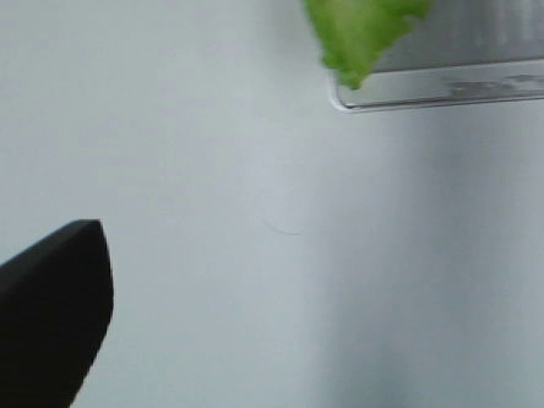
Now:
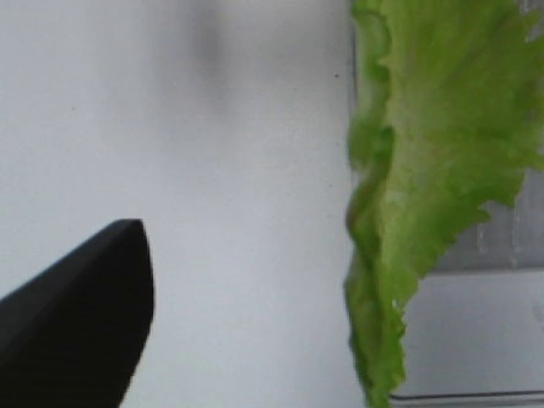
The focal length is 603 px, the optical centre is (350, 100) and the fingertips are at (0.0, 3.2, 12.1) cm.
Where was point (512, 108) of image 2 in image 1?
out of view
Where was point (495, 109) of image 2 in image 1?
out of view
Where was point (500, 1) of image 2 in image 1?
out of view
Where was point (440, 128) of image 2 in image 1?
out of view
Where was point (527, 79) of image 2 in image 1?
out of view
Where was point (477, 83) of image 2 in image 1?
out of view
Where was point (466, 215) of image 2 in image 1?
[396, 25]
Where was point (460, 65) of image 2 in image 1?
out of view
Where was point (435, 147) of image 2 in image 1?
out of view
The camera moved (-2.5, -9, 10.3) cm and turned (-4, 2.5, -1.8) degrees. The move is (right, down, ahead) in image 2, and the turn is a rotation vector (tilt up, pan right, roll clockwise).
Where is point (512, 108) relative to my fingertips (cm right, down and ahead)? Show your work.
Same point in image 1: out of view, so can't triangulate
Depth by eye ≈ 16.9 cm
Right of the camera = (x − centre x) × depth / focal length = (512 − 350) × 16.9 / 603 = 4.5 cm
Down from the camera = (y − centre y) × depth / focal length = (108 − 100) × 16.9 / 603 = 0.2 cm
Offset = (right, down, depth) − fingertips = (4.5, 0.2, 16.9) − (0.0, 3.2, 12.1) = (4.5, -3.0, 4.8) cm
Would closing now pinch that exact spot? no
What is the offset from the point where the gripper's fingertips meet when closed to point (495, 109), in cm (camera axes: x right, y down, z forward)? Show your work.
Same point in image 1: out of view, so can't triangulate
Depth by eye ≈ 16.7 cm
Right of the camera = (x − centre x) × depth / focal length = (495 − 350) × 16.7 / 603 = 4.0 cm
Down from the camera = (y − centre y) × depth / focal length = (109 − 100) × 16.7 / 603 = 0.2 cm
Offset = (right, down, depth) − fingertips = (4.0, 0.2, 16.7) − (0.0, 3.2, 12.1) = (4.0, -3.0, 4.6) cm
Would closing now pinch that exact spot? no
